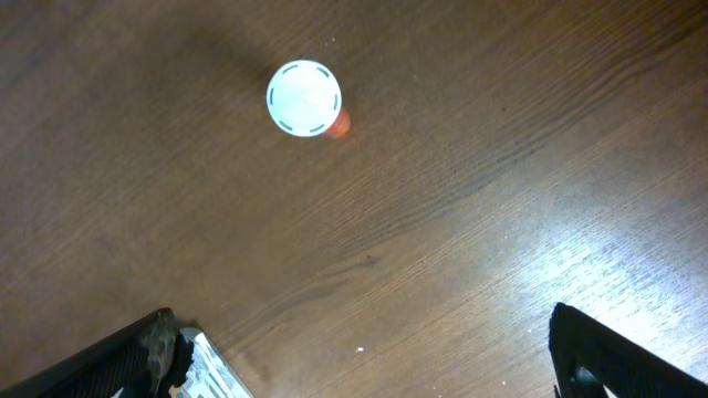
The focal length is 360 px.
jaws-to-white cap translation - Left: 0.9 inches, up: 1.8 inches, forward: 3.9 inches.
